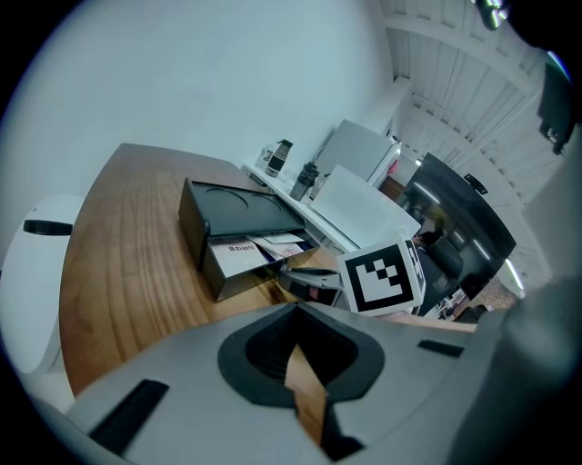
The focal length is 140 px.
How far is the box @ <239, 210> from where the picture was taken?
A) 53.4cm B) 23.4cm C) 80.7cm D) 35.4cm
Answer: B
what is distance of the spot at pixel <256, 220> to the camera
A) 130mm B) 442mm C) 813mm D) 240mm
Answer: D
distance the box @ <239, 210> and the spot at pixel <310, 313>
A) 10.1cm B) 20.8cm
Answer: B
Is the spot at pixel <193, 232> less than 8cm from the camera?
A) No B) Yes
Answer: A
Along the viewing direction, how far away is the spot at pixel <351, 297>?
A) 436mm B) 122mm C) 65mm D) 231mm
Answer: B
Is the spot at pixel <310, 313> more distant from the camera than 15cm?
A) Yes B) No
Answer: B
